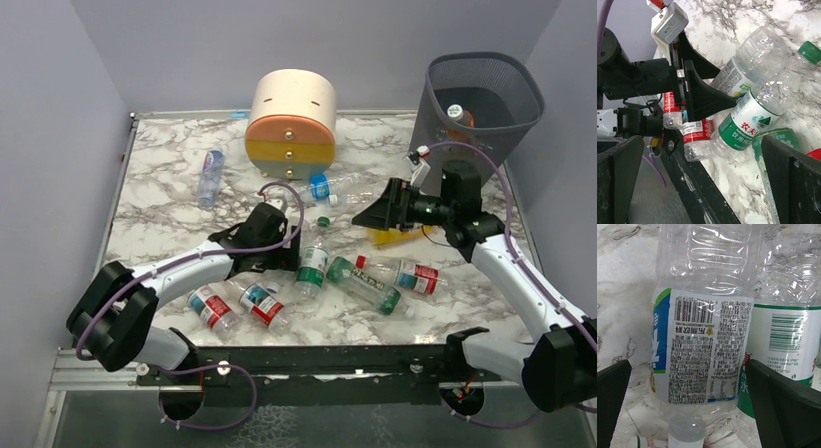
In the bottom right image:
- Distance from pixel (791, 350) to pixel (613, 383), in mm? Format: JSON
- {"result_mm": 117}
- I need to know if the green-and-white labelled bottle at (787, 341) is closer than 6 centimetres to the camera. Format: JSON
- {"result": false}
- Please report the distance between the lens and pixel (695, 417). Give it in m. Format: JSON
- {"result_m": 0.136}
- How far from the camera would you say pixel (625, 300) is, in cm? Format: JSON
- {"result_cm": 15.9}
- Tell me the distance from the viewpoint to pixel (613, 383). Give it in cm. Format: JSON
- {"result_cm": 11.5}
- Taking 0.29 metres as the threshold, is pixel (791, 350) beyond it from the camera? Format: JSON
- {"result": false}
